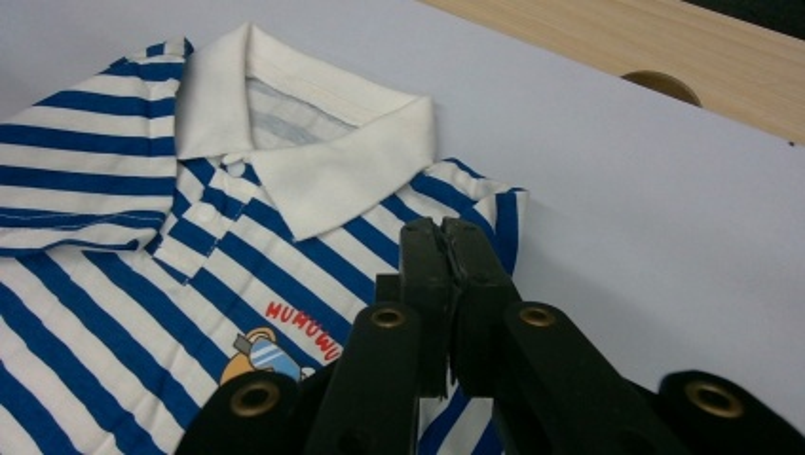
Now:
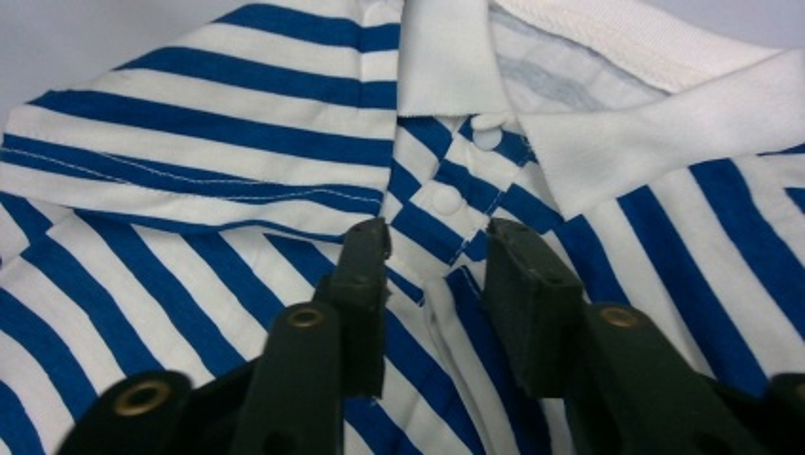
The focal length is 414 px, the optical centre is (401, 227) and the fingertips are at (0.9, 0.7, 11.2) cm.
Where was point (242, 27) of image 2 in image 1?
[55, 107]
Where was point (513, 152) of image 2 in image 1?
[253, 177]
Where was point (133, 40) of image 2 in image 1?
out of view
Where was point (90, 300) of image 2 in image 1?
out of view
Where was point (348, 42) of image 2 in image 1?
[137, 112]
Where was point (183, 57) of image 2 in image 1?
[10, 131]
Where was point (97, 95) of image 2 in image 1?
out of view
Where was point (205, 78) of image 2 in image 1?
[29, 145]
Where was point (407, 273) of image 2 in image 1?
[177, 265]
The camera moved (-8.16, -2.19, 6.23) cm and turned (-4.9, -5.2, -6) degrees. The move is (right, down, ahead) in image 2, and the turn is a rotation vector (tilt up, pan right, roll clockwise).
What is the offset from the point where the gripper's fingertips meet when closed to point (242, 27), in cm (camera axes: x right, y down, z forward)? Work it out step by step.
Same point in image 1: (55, 107)
Lens distortion: small
Corrected for the turn = (55, 107) rotated by (4.9, 5.2, 6) degrees = (120, 44)
Parallax in x = 120 - 242 = -122 px
Pixels from centre = 120 - 401 = -281 px
Depth = (focal length * move right - pixels from centre * move ahead) / parallax = (414 * (-8.16) - (-281) * 6.23) / (-122) = (-3378.24 - (-1750.63)) / (-122) = -1627.61 / (-122) = 13.3 cm
Right of the camera = (x - centre x) * depth / focal length = (242 - 401) * 13.3 / 414 = -5.1 cm
Down from the camera = (y - centre y) * depth / focal length = (27 - 227) * 13.3 / 414 = -6.4 cm
Offset = (right, down, depth) - fingertips = (-5.1, -6.4, 13.3) - (0.9, 0.7, 11.2) = (-6.0, -7.1, 2.1) cm
Would the fingertips close on that exact spot? no
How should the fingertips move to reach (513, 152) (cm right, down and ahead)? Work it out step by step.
Same point in image 1: (253, 177)
Lens distortion: small
Corrected for the turn = (253, 177) rotated by (4.9, 5.2, 6) degrees = (300, 129)
Parallax in x = 300 - 513 = -213 px
Pixels from centre = 300 - 401 = -101 px
Depth = (focal length * move right - pixels from centre * move ahead) / parallax = (414 * (-8.16) - (-101) * 6.23) / (-213) = (-3378.24 - (-629.23)) / (-213) = -2749.01 / (-213) = 12.9 cm
Right of the camera = (x - centre x) * depth / focal length = (513 - 401) * 12.9 / 414 = 3.5 cm
Down from the camera = (y - centre y) * depth / focal length = (152 - 227) * 12.9 / 414 = -2.3 cm
Offset = (right, down, depth) - fingertips = (3.5, -2.3, 12.9) - (0.9, 0.7, 11.2) = (2.6, -3.0, 1.7) cm
Would the fingertips close on that exact spot? no
